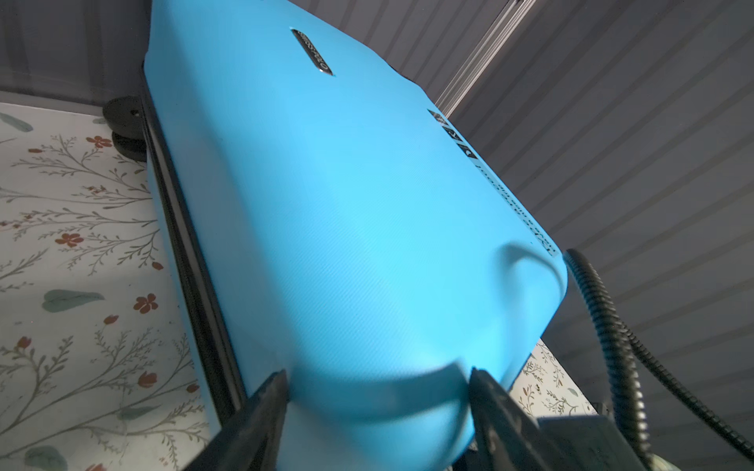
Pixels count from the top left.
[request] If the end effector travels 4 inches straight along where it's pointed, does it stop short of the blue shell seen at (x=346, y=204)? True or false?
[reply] False.
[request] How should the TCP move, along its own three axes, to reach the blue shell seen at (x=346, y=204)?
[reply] Left by 0.011 metres, up by 0.049 metres, forward by 0.042 metres.
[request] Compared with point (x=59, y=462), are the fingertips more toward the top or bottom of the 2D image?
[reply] Top.
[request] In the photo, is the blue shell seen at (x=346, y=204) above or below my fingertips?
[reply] Above.
